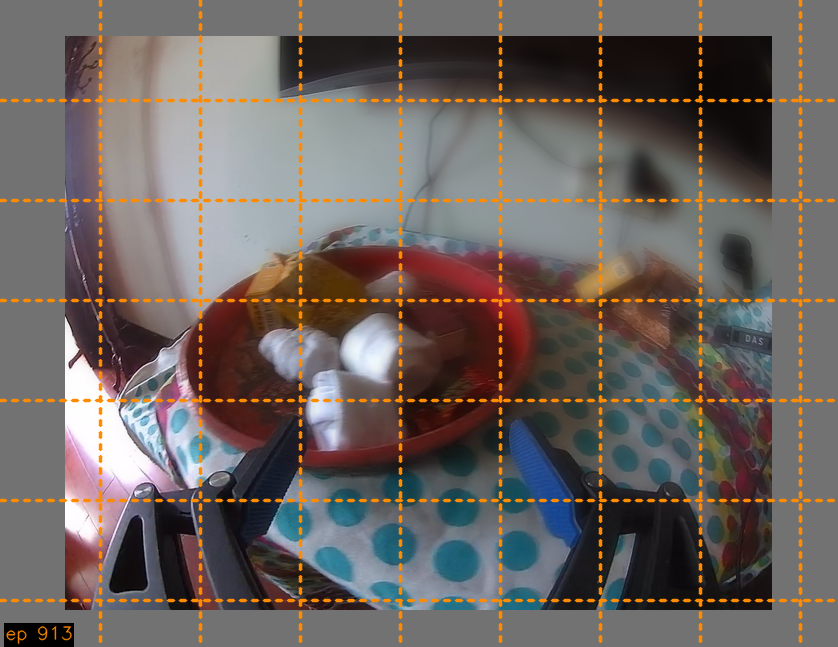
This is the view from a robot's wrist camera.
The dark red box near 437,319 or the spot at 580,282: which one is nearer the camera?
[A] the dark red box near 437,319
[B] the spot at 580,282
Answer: [A] the dark red box near 437,319
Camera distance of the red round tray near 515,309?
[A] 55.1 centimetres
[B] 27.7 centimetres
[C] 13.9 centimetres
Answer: [B] 27.7 centimetres
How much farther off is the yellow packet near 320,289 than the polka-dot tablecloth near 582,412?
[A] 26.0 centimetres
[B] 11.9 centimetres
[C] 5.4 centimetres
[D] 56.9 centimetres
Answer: [C] 5.4 centimetres
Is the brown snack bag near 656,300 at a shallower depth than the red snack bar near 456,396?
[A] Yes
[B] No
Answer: [B] No
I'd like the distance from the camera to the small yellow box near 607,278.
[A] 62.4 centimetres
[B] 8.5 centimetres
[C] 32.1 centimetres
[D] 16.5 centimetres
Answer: [C] 32.1 centimetres
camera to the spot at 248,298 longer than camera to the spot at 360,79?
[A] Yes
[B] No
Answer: [B] No
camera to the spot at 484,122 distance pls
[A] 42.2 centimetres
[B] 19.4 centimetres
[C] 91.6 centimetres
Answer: [A] 42.2 centimetres
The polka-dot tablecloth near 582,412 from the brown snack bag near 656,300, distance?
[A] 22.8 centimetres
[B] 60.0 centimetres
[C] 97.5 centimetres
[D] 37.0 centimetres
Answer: [A] 22.8 centimetres
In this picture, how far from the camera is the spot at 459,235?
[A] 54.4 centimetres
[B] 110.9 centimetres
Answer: [A] 54.4 centimetres
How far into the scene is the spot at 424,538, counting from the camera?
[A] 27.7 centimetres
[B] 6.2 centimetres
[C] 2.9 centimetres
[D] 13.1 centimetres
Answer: [D] 13.1 centimetres
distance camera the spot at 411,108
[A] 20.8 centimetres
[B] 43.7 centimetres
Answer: [B] 43.7 centimetres
